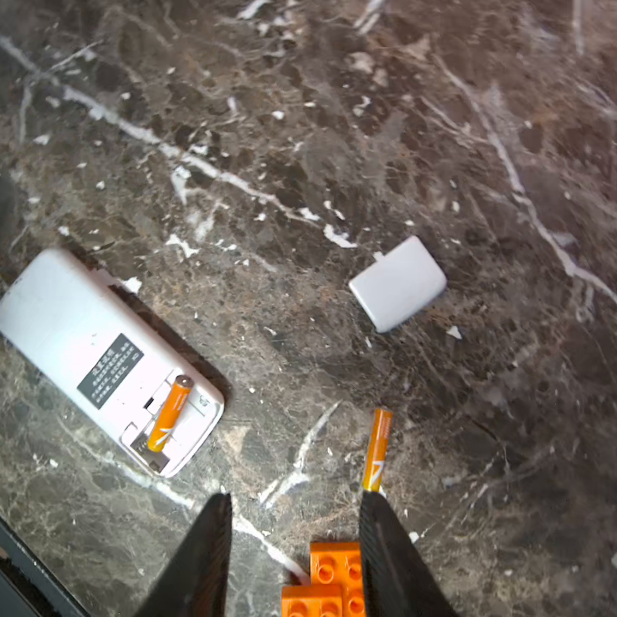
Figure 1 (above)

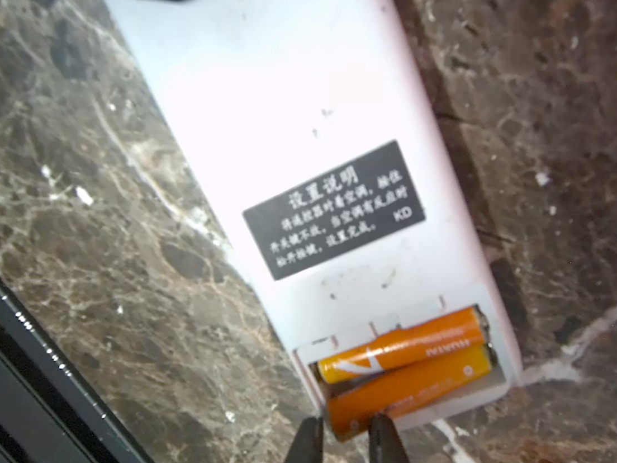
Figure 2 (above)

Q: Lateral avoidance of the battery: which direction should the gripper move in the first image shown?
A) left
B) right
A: B) right
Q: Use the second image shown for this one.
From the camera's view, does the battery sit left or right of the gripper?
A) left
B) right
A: B) right
